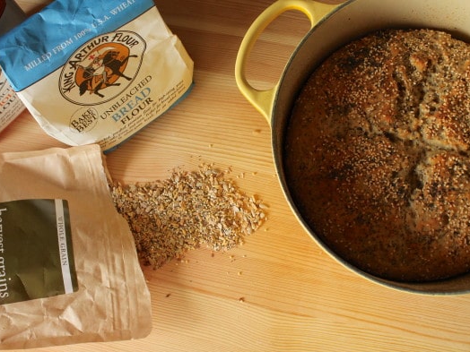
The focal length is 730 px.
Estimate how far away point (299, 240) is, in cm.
72.4
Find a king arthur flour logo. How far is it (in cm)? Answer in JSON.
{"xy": [102, 68], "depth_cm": 65.1}
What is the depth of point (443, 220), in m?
0.63
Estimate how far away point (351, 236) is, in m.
0.64
